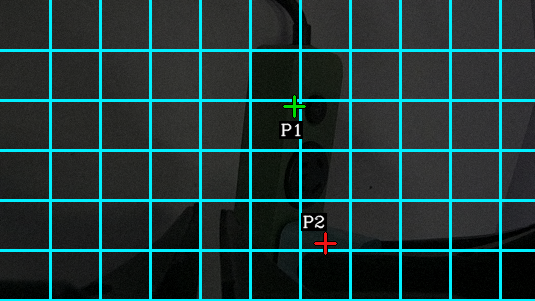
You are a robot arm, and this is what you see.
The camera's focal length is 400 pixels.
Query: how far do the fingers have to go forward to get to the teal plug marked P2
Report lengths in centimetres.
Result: 1.2
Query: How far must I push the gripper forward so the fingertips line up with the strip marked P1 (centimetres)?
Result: 6.6
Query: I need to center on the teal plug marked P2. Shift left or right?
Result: right
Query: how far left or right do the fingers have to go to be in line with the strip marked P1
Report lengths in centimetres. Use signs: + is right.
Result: +3.8
